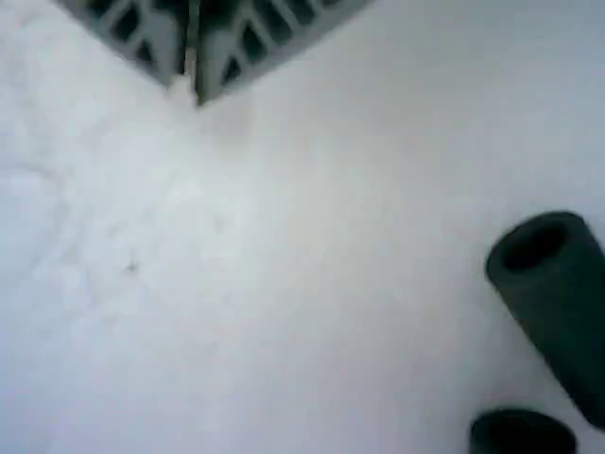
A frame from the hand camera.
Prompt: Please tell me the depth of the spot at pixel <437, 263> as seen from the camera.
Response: 0.174 m

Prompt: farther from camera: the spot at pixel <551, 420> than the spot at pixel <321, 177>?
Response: no

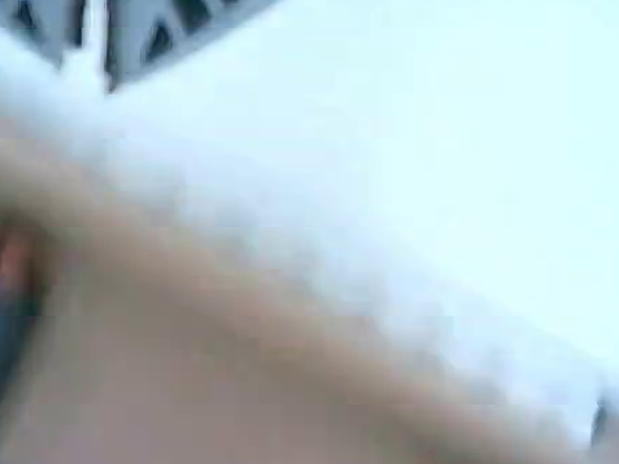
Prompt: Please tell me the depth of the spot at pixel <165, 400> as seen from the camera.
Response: 0.266 m

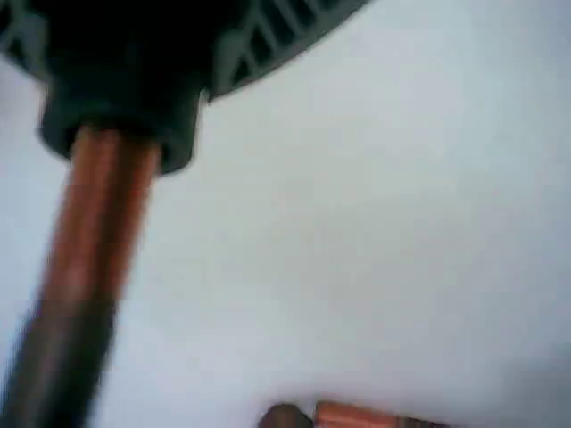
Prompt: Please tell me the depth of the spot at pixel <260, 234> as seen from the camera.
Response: 0.276 m

